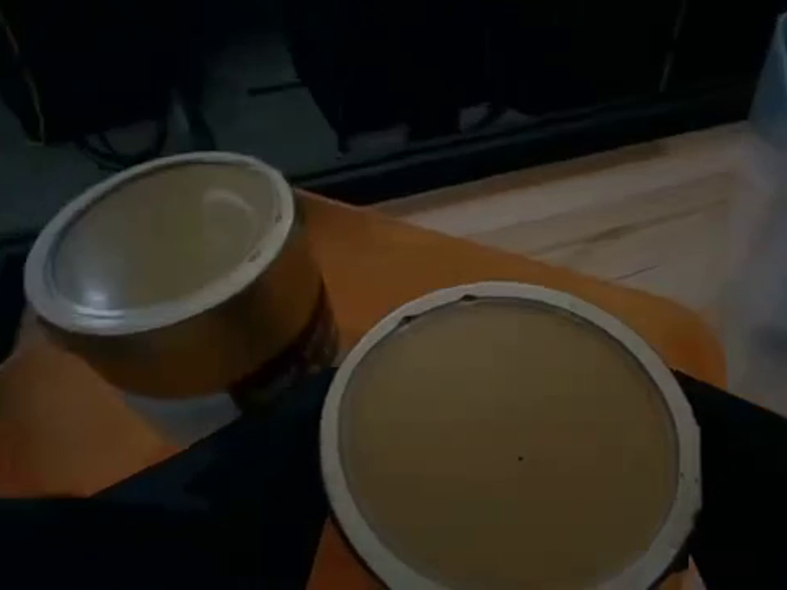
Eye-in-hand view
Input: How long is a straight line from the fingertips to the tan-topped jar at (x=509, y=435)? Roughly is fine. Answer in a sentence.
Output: I'd put it at 1 inch.
